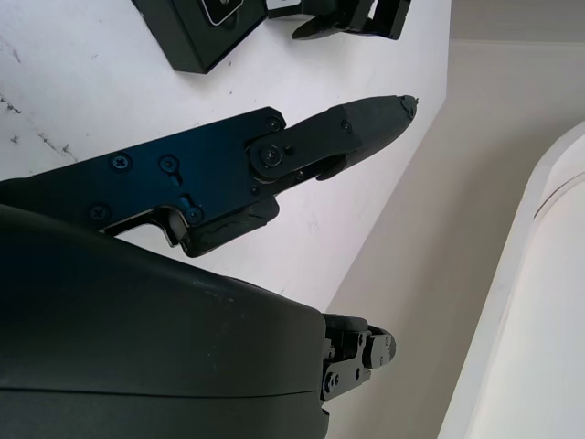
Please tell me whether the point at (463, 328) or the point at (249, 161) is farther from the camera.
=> point at (463, 328)
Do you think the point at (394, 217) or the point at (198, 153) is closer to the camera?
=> point at (198, 153)
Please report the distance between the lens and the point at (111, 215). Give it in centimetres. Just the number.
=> 7.1
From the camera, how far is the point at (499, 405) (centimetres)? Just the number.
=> 78.5
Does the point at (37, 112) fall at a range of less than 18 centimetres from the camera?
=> No.
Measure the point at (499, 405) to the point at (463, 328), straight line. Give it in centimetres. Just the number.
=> 17.9
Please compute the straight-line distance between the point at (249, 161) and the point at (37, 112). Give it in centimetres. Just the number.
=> 21.2
